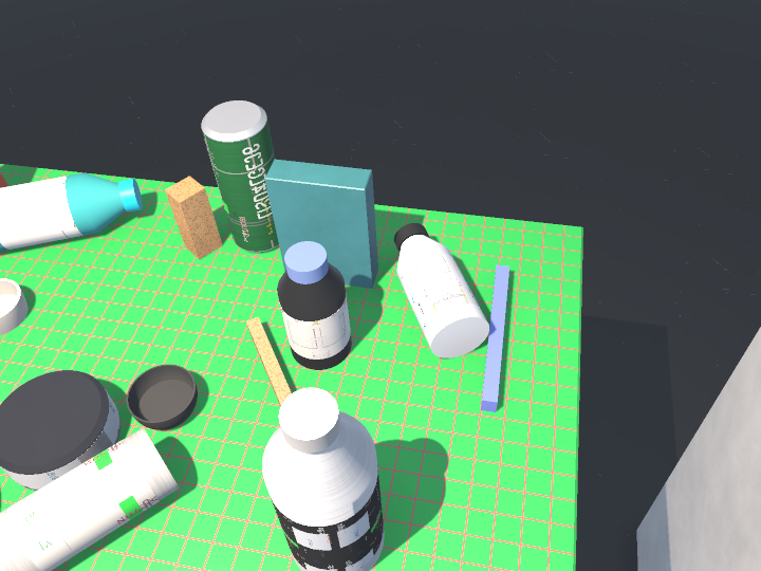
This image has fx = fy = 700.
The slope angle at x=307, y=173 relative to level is 0 degrees.
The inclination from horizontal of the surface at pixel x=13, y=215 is 47 degrees.
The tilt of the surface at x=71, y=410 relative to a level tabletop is 0 degrees.
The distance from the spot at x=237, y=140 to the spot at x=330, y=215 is 9 cm.
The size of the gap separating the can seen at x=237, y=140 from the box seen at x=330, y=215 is 2 cm.
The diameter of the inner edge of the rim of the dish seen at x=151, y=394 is 5 cm.
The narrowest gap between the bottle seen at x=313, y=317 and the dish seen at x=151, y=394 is 8 cm.
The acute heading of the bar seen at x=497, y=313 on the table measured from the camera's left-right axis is 79 degrees.
